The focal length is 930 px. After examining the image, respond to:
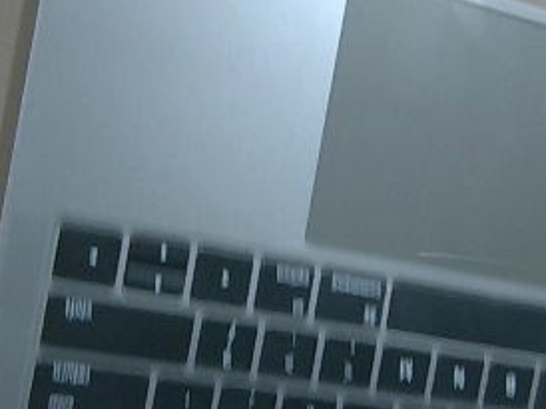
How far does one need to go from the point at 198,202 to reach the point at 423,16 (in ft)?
0.299

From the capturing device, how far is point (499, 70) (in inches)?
11.64

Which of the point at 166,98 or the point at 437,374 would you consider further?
the point at 437,374

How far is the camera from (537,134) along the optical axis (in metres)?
0.299

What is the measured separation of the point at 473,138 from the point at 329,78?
2.01 inches

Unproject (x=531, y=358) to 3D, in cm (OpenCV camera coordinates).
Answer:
(8.5, 5.1, 29.8)

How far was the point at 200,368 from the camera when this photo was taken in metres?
0.271

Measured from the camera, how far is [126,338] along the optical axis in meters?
0.266

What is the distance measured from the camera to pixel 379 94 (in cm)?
28.5

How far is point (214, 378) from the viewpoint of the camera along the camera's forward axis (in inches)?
10.71

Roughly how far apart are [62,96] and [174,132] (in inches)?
1.24

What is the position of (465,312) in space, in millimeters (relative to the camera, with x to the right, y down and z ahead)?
(62, 34, 292)

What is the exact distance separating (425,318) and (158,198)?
91mm

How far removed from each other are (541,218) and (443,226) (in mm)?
35

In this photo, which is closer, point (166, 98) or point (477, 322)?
point (166, 98)

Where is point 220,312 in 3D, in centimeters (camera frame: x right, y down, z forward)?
(-1.5, 3.2, 27.2)

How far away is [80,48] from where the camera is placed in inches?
10.37

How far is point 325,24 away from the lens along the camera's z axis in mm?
281

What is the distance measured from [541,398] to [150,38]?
0.168 metres

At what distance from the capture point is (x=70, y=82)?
263mm
